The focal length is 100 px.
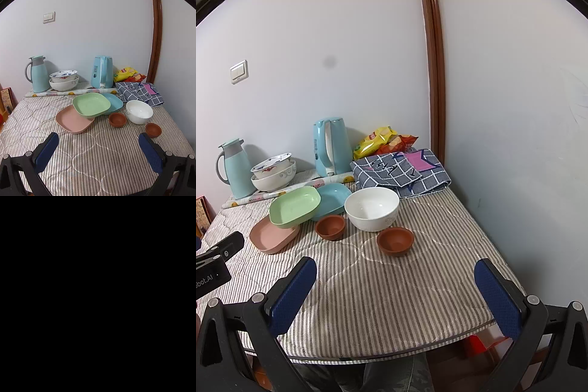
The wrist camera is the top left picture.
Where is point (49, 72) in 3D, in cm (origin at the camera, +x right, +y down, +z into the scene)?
(-36.1, -19.9, 63.7)

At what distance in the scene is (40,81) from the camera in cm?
52.7

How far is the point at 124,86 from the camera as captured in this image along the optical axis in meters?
0.532

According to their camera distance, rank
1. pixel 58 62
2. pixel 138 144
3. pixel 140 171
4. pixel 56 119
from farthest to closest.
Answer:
pixel 58 62
pixel 56 119
pixel 138 144
pixel 140 171

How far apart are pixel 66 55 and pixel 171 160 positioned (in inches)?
28.11

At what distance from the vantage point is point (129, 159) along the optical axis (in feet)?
0.786

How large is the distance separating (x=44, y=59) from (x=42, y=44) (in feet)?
0.400

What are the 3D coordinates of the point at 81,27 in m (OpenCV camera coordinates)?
(-0.111, -0.482, 0.514)

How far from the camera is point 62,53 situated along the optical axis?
0.589m

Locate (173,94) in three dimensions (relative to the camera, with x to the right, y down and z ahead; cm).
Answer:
(51.6, -3.4, 50.5)

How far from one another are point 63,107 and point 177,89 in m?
0.699

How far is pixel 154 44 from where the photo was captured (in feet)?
1.909

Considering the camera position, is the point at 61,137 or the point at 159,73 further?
the point at 159,73

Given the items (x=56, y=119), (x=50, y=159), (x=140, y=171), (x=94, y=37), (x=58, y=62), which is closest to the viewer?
(x=140, y=171)

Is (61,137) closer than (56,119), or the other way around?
(61,137)

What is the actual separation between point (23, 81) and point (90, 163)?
2.639 feet

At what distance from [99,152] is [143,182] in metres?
0.172

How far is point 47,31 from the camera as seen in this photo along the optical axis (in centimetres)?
48.1

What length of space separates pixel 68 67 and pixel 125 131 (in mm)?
568

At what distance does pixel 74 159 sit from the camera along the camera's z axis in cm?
23.7

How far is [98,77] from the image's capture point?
56.0 centimetres

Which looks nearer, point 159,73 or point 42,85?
point 42,85

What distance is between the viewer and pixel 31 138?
0.906 feet
